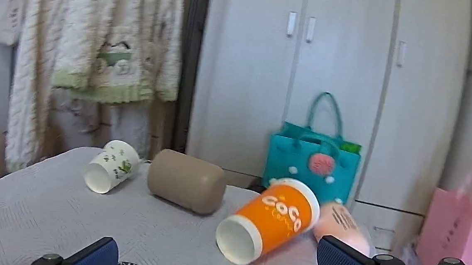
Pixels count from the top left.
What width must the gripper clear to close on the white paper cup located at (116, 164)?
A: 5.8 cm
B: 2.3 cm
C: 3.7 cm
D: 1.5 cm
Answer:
A
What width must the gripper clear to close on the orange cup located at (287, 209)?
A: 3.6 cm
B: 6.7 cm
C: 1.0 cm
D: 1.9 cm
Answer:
B
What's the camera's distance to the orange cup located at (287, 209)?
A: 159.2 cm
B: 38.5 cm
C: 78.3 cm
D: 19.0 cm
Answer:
B
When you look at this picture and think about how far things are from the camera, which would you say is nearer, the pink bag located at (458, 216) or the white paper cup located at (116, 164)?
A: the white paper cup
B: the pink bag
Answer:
A
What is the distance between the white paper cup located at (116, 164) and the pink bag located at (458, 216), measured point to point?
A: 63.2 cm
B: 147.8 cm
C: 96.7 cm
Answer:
C
